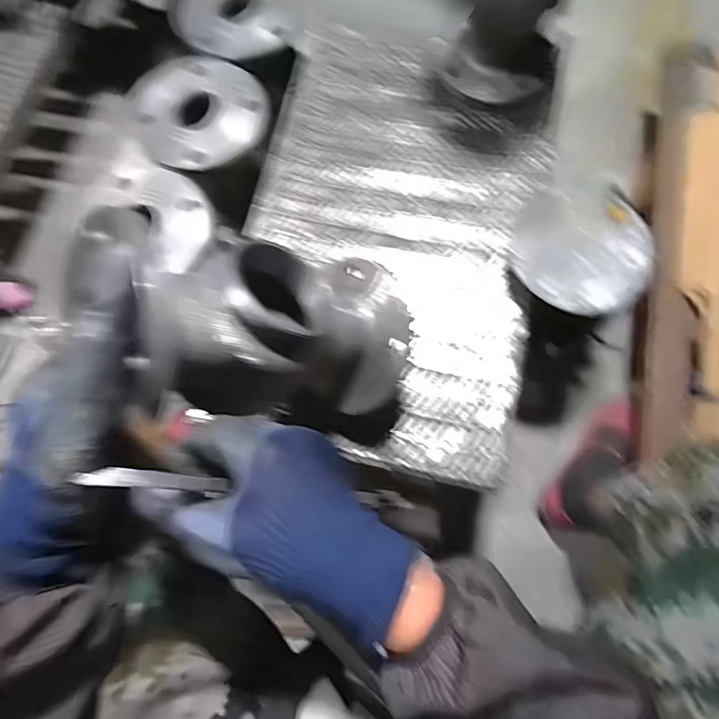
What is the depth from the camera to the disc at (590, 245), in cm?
56.3
